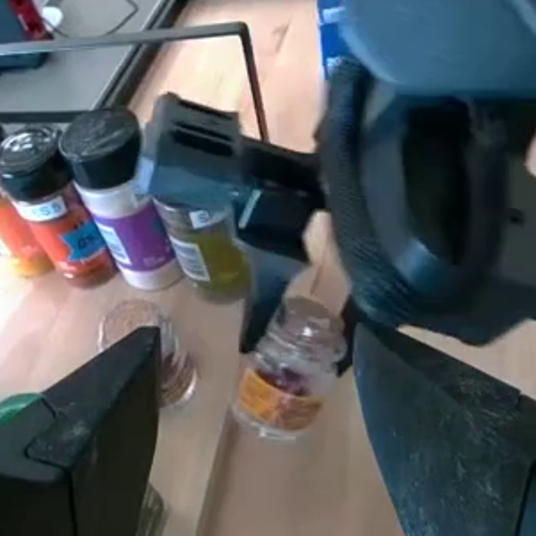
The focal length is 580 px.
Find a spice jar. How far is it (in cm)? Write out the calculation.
Location: (289, 378)
Opposite edges: (257, 431), (323, 307)
Size in pixels = √((323 − 257)² + (431 − 307)²) = 140 px
Actual size ≈ 6.3 cm
Depth = focal length × actual size ÷ size in pixels = 580 × 6.3 ÷ 140 = 26.1 cm
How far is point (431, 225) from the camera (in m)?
0.142
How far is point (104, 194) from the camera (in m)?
0.304
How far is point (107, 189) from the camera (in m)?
0.301
